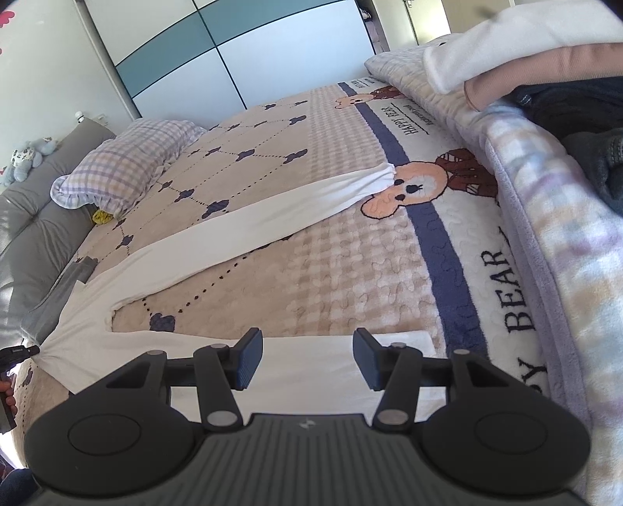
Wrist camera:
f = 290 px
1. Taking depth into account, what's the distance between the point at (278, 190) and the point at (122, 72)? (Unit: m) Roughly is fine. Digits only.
2.0
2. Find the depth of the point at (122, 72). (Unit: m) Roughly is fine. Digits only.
1.4
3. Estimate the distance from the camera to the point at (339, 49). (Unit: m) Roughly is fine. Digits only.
1.4
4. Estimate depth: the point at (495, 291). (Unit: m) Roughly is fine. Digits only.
0.2
